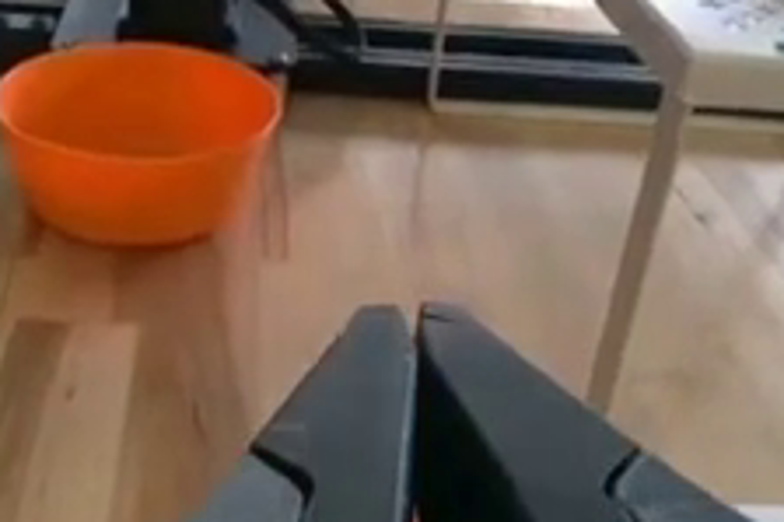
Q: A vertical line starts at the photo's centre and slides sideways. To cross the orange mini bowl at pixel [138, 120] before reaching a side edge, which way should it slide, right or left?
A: left
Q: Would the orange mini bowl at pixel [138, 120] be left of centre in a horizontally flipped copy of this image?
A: no
